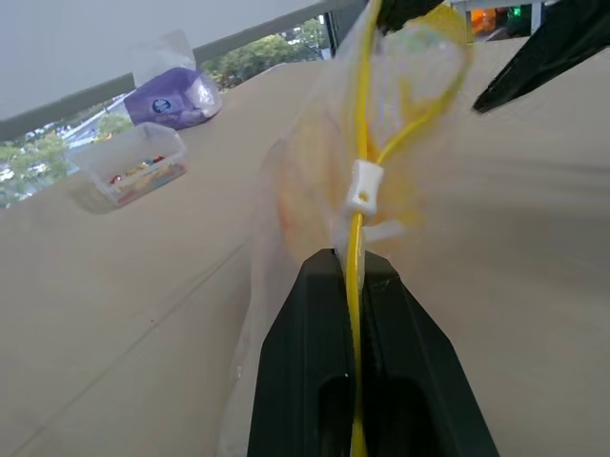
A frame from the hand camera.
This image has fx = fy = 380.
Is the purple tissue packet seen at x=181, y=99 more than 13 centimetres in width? No.
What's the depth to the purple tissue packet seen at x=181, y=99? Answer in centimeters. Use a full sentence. The camera sees the purple tissue packet seen at x=181, y=99 at a depth of 48.1 centimetres.
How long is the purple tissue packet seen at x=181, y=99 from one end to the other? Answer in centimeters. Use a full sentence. At full length, the purple tissue packet seen at x=181, y=99 measures close to 11.8 centimetres.
